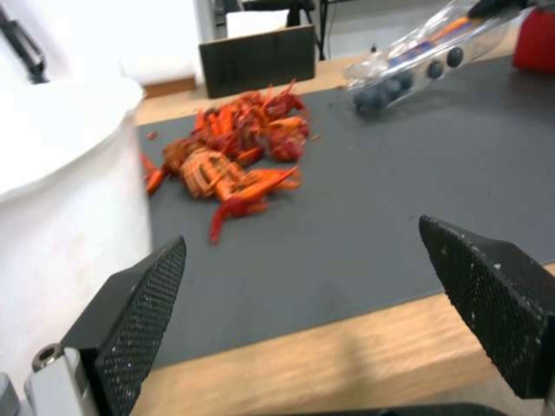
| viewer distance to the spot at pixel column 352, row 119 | 0.376 m. |
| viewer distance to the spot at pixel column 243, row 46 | 0.537 m. |
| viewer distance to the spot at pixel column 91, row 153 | 0.123 m. |
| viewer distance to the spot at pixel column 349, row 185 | 0.258 m. |
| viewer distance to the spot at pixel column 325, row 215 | 0.229 m. |
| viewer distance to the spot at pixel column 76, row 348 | 0.068 m. |
